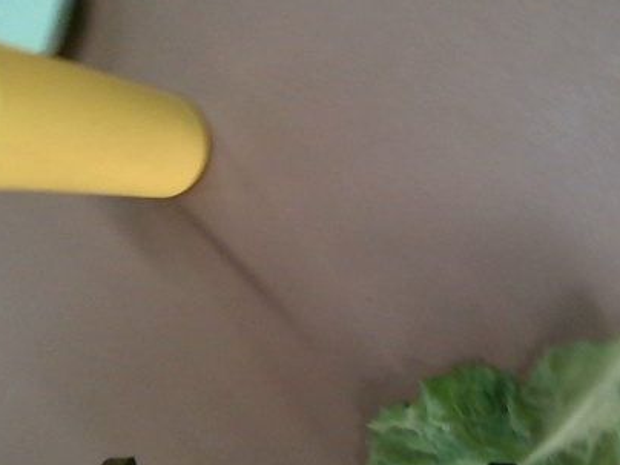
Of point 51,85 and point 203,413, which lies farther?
point 203,413

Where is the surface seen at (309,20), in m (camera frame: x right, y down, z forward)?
(0.000, -0.116, 0.331)

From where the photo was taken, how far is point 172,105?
34.4cm

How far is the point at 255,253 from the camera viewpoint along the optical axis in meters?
0.349

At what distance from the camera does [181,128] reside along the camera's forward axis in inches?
13.34

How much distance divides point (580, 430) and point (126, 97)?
272mm

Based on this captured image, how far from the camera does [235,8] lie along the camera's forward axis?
0.351 m

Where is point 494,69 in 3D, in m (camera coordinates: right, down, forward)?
(0.091, -0.080, 0.290)

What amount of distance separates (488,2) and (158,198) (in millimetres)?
221

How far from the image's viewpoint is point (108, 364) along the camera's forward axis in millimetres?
399

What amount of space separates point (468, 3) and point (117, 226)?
0.250 m

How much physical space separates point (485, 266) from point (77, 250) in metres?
0.268

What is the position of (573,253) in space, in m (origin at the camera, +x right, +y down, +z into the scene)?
(0.127, 0.010, 0.276)

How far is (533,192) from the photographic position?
28.3 centimetres

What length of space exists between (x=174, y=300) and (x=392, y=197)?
154mm

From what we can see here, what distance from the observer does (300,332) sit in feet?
1.111

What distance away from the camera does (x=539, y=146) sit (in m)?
0.281

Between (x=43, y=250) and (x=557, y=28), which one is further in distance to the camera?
(x=43, y=250)

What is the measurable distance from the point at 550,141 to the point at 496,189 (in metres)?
0.034

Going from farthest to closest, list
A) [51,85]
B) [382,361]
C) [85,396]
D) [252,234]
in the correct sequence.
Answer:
1. [85,396]
2. [252,234]
3. [382,361]
4. [51,85]

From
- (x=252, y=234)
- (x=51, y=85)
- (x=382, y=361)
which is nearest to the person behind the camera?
(x=51, y=85)

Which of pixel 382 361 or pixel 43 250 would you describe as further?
pixel 43 250

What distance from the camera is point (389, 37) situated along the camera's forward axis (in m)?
0.312
